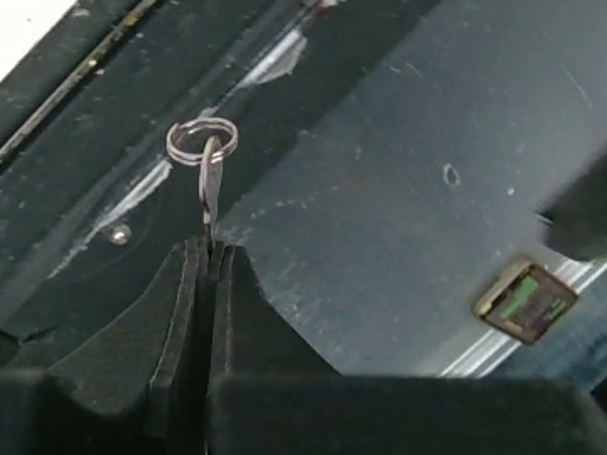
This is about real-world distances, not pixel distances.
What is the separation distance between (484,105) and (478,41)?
56mm

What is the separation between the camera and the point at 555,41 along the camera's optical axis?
1.470 feet

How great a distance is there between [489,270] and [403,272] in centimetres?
11.0

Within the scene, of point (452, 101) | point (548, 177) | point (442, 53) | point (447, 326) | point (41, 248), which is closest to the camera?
point (41, 248)

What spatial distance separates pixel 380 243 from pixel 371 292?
0.173ft

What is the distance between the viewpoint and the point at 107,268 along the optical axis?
1.211ft

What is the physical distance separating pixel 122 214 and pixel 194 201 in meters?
0.043

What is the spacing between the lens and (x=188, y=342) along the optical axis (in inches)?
3.57

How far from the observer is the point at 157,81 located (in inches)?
12.39

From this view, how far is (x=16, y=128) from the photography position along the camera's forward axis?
0.293 m

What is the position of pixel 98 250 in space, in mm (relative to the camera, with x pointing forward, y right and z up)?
(358, -113, -13)

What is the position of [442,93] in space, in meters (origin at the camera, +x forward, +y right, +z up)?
(0.423, 0.088, 0.085)

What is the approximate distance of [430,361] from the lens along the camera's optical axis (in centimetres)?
65.4

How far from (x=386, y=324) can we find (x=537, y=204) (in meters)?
0.162

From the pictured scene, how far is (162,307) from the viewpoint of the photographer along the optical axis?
0.102m

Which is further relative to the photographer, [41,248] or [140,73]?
[41,248]

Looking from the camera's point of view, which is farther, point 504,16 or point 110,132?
point 504,16

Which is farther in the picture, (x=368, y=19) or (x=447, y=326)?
(x=447, y=326)

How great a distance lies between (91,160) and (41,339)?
0.122m

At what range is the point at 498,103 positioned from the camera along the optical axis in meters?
0.459

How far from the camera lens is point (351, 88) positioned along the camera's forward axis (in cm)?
38.0

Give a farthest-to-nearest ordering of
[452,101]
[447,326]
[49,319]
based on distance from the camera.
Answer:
[447,326], [452,101], [49,319]

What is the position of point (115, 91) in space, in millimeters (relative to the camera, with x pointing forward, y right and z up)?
(307, -90, 65)
